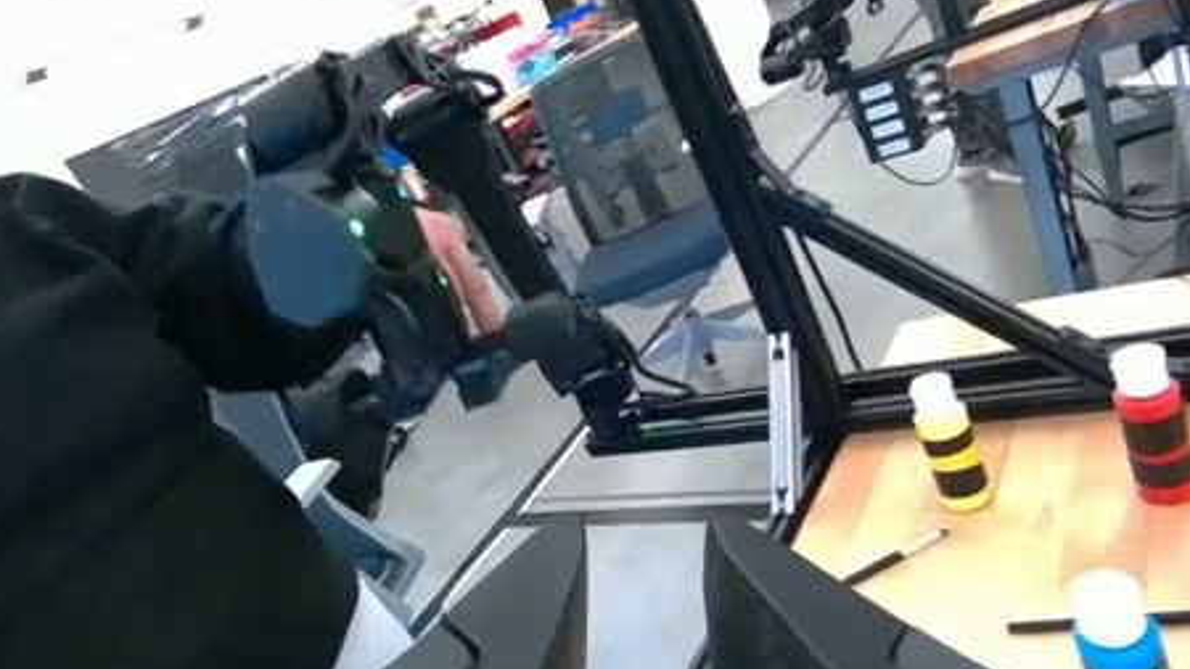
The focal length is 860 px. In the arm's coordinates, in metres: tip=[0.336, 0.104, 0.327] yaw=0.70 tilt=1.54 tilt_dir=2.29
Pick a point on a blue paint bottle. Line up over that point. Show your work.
Blue paint bottle: pixel (1119, 646)
Going straight down, the gripper lands: below the picture
Offset right in the picture ≈ 0.123 m
Offset up in the picture ≈ 0.208 m
Picture right, in the arm's axes = (cos(yaw), sin(yaw)) = (cos(0.70), sin(0.70)) = (0.765, 0.644)
Picture up, in the arm's axes = (-sin(yaw), cos(yaw)) = (-0.644, 0.765)
Move = offset right × picture right + offset up × picture up = 0.123 × (0.765, 0.644) + 0.208 × (-0.644, 0.765) = (-0.040, 0.238) m
Target = tip + move = (0.336, 0.104) + (-0.040, 0.238) = (0.296, 0.342) m
Length of the move = √((-0.040)² + 0.238²) = 0.241 m
Already lined up (within 0.02 m)? 0.241 ≥ 0.02, so no
